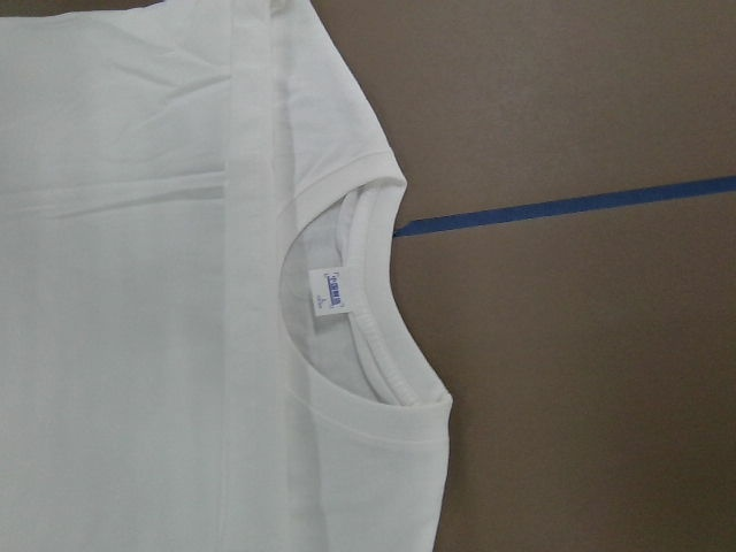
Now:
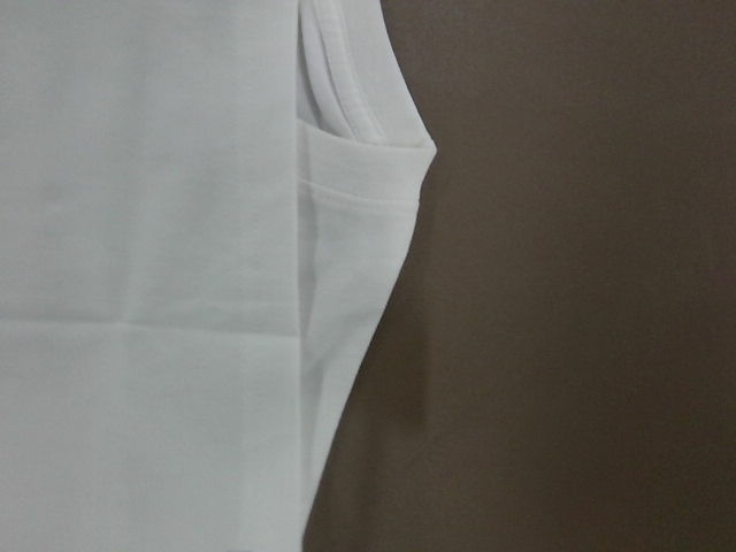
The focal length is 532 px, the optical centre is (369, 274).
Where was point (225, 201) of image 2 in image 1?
[327, 459]
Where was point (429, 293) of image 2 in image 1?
[468, 499]
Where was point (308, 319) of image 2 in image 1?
[389, 529]
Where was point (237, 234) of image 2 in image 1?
[336, 478]
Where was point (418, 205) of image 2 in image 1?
[447, 439]
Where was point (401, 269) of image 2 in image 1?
[446, 485]
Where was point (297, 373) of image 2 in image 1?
out of view
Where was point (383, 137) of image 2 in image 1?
[416, 398]
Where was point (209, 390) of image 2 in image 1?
out of view
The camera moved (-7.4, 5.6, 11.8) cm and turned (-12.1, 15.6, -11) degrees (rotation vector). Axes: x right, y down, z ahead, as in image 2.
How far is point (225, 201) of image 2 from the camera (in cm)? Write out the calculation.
In image 1: (327, 459)
Lens distortion: small
Without the rotation = (327, 459) rotated by (12.1, -15.6, 11) degrees = (155, 323)
Shift in y = 323 − 201 = 122 px
Pixels from centre = 323 − 274 = 49 px
Depth = (focal length × move down − pixels from centre × move ahead) ÷ shift = (532 × 5.6 − 49 × 11.8) ÷ 122 = (2979.2 − 578.2) ÷ 122 = 2401 ÷ 122 = 19.7 cm
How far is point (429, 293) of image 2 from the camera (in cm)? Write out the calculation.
In image 1: (468, 499)
Lens distortion: small
Without the rotation = (468, 499) rotated by (12.1, -15.6, 11) degrees = (289, 375)
Shift in x = 289 − 429 = -140 px
Pixels from centre = 289 − 369 = -80 px
Depth = (focal length × move right − pixels from centre × move ahead) ÷ shift = (532 × (-7.4) − (-80) × 11.8) ÷ (-140) = (-3936.8 − (-944)) ÷ (-140) = -2992.8 ÷ (-140) = 21.4 cm
